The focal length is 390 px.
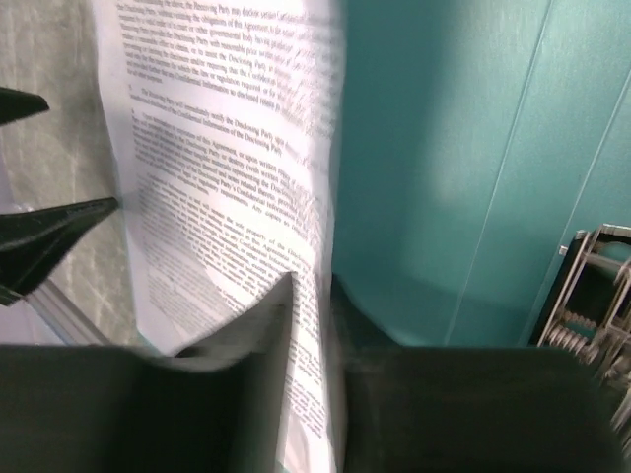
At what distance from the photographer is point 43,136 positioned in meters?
0.32

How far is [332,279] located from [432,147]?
5.4 centimetres

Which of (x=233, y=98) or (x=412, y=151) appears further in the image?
(x=233, y=98)

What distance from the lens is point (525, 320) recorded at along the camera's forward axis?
0.376ft

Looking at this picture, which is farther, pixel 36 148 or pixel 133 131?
pixel 36 148

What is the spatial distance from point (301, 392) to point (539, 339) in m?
0.12

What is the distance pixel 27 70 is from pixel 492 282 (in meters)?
0.37

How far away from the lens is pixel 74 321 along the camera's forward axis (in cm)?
42.4

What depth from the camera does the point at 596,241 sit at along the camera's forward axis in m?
0.10

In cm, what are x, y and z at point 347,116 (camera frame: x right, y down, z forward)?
(0.8, -4.1, 13.4)

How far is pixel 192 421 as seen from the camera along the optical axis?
1.82 inches

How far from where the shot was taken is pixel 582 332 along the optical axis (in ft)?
0.34

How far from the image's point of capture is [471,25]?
4.04 inches

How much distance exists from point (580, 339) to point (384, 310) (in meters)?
0.06

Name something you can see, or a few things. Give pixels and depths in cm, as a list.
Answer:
- folder [444, 148]: 11.7 cm

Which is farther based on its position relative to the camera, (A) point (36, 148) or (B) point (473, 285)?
(A) point (36, 148)

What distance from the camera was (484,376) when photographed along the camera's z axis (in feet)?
0.11

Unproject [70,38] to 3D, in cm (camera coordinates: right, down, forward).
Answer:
(-16.1, -12.5, 24.4)
